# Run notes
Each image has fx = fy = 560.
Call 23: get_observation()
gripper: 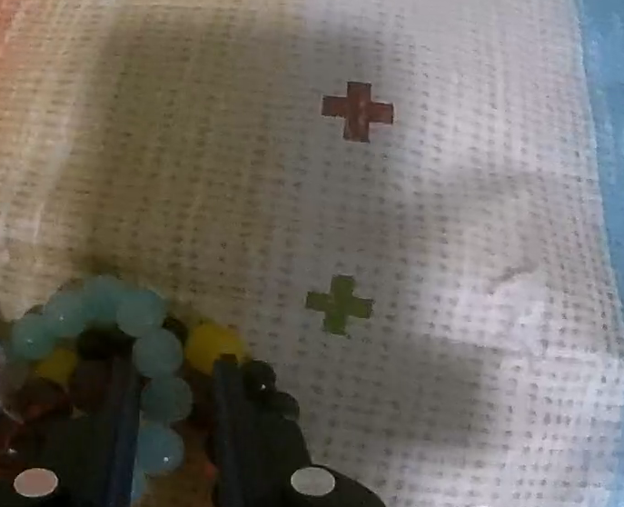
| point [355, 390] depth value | 0.131 m |
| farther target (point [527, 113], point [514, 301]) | Point [527, 113] |
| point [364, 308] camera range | 0.137 m |
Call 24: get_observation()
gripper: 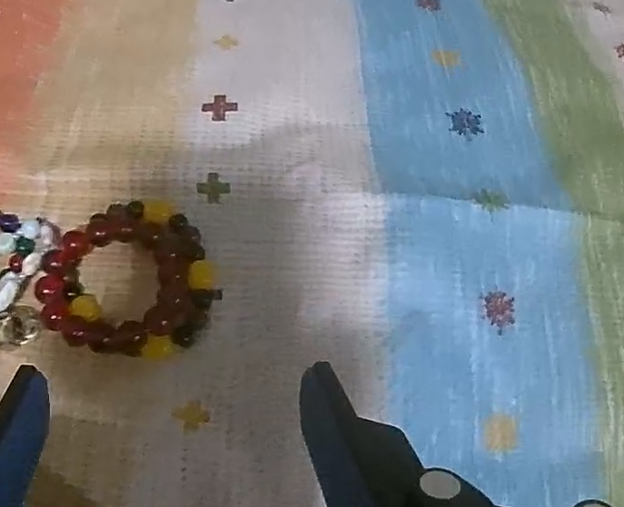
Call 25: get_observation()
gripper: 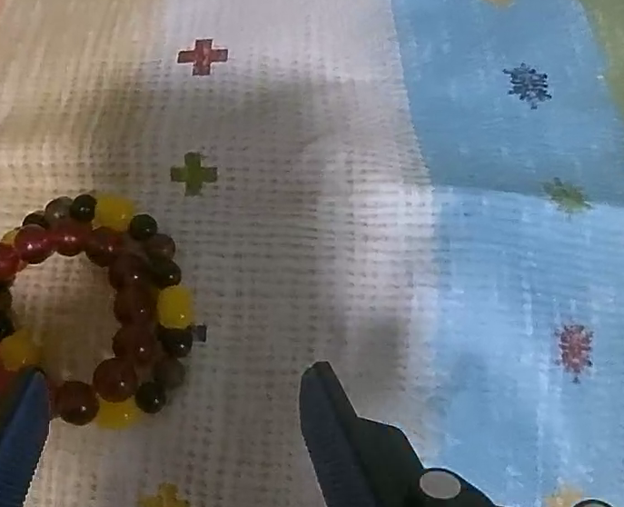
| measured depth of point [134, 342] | 0.165 m |
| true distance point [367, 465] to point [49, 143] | 0.166 m |
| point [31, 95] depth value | 0.199 m |
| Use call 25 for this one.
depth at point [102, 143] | 0.193 m |
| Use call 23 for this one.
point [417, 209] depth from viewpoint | 0.147 m |
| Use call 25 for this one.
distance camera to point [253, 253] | 0.185 m |
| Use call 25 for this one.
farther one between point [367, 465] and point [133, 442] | Point [133, 442] |
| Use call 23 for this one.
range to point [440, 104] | 0.160 m |
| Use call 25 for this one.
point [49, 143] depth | 0.190 m |
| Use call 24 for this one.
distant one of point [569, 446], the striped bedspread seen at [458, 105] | The striped bedspread seen at [458, 105] |
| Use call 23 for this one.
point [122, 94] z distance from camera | 0.149 m |
